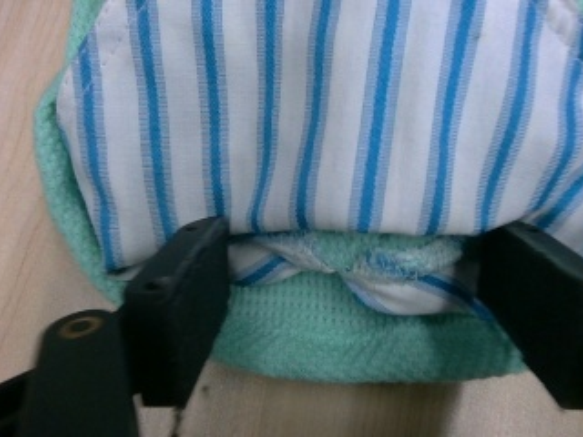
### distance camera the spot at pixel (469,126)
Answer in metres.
The spot at pixel (469,126) lies at roughly 0.078 metres from the camera.

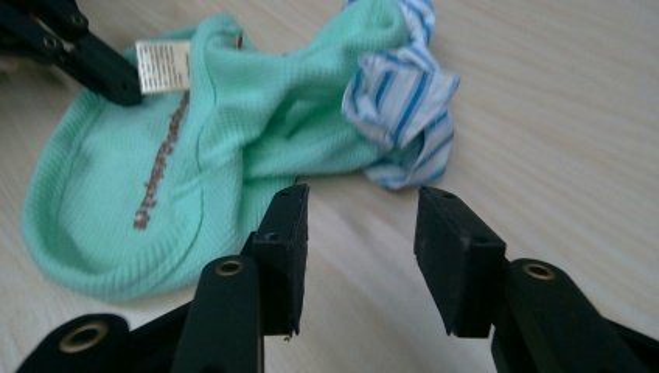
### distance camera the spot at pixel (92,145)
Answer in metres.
The spot at pixel (92,145) lies at roughly 0.197 metres from the camera.

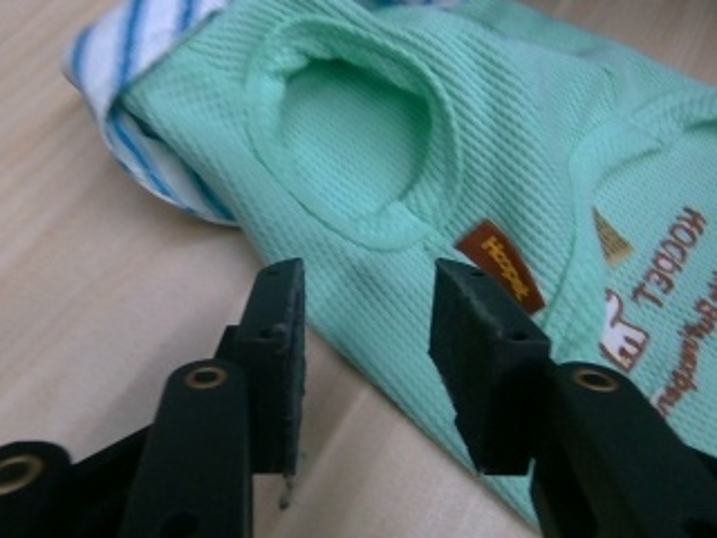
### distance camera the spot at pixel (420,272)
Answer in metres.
The spot at pixel (420,272) lies at roughly 0.143 metres from the camera.

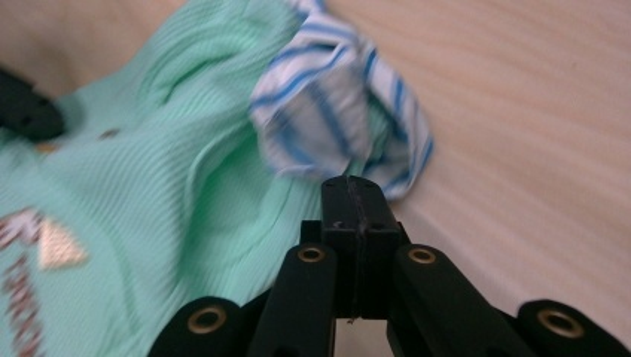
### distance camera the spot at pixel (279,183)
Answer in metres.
The spot at pixel (279,183) lies at roughly 0.115 metres from the camera.

